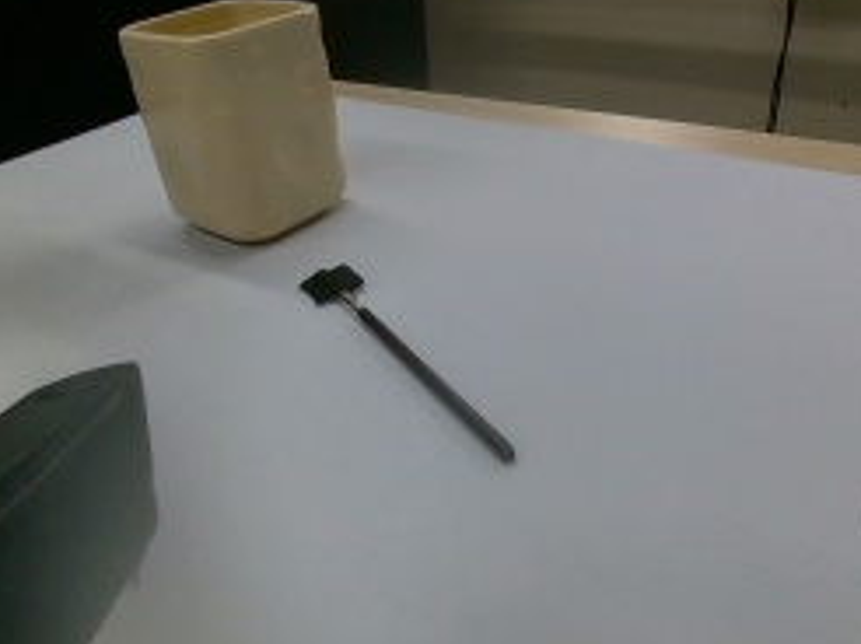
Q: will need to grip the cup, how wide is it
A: 0.096 m
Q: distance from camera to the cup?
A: 0.357 m
